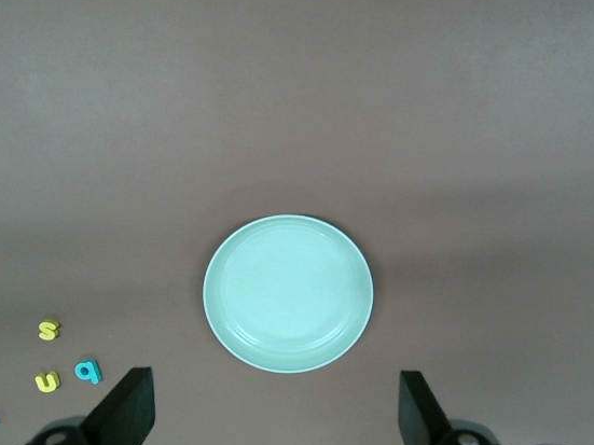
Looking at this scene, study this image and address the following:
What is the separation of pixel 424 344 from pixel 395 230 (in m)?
0.157

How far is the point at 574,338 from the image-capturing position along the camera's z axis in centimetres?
52.3

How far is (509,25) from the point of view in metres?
0.442

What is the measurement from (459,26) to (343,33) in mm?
125

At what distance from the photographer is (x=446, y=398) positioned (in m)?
0.542

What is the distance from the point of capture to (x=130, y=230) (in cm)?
49.6

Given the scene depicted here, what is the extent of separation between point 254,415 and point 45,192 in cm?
38.0

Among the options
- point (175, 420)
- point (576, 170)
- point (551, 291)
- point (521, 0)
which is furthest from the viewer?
point (175, 420)

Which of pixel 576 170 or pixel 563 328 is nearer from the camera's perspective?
pixel 576 170

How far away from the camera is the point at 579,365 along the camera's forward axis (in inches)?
20.95

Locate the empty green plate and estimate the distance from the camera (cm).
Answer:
(286, 307), 51.5 cm

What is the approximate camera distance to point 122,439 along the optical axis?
0.124m

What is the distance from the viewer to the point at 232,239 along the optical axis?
1.581 feet

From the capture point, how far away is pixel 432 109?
1.516 ft

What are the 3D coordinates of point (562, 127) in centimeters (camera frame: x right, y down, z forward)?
(30.3, -10.8, 46.6)

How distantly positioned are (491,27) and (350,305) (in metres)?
0.349

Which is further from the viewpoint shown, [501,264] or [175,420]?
[175,420]

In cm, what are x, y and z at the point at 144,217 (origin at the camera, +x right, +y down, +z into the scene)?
(-17.8, -0.6, 49.2)
